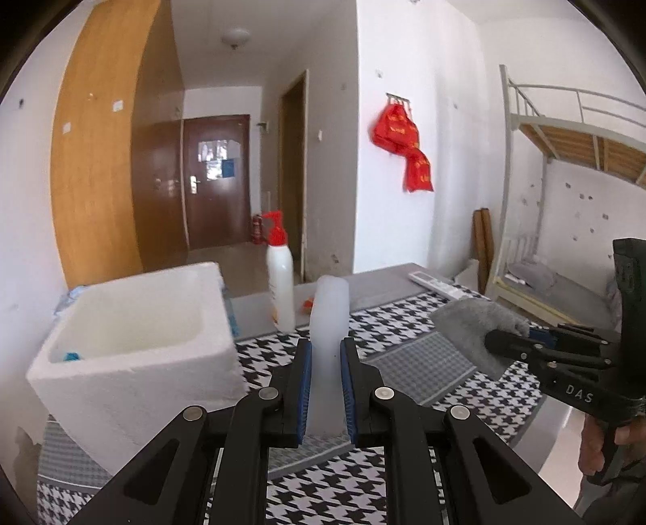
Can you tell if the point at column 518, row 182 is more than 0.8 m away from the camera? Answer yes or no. yes
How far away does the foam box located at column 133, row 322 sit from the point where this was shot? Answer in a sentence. The distance between the camera and the foam box located at column 133, row 322 comes out to 0.21 m.
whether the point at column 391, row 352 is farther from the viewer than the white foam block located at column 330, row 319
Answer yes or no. yes
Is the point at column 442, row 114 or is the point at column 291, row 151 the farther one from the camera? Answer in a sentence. Of the point at column 442, row 114 and the point at column 291, row 151, the camera is farther from the point at column 291, row 151.
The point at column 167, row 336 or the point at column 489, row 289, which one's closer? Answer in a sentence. Comparing the point at column 489, row 289 with the point at column 167, row 336, the nearer to the camera is the point at column 167, row 336.
